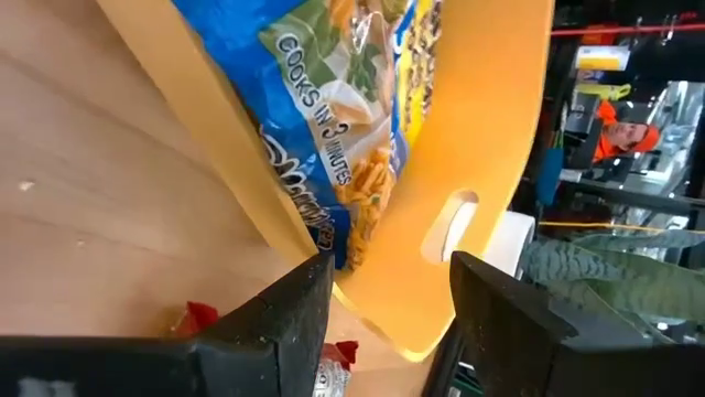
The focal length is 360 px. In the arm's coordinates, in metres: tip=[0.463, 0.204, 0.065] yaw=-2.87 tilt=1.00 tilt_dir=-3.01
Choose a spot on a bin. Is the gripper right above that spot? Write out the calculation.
Bin: at (476, 138)
Going straight down, the gripper lands at: (250, 213)
Offset right in the picture ~ 0.119 m
Offset up in the picture ~ 0.008 m
Picture right, in the arm's axes = (cos(yaw), sin(yaw)) = (cos(-2.87), sin(-2.87)) = (-0.963, -0.268)
Picture up, in the arm's axes = (-sin(yaw), cos(yaw)) = (0.268, -0.963)
Move = offset right * picture right + offset up * picture up = 0.119 * (-0.963, -0.268) + 0.008 * (0.268, -0.963) = (-0.112, -0.040) m
New position = tip + move = (0.463, 0.204) + (-0.112, -0.040) = (0.351, 0.164) m
Distance to move = sqrt((-0.112)**2 + (-0.040)**2) = 0.119 m
Lined up (within 0.02 m)? 0.119 >= 0.02, so no
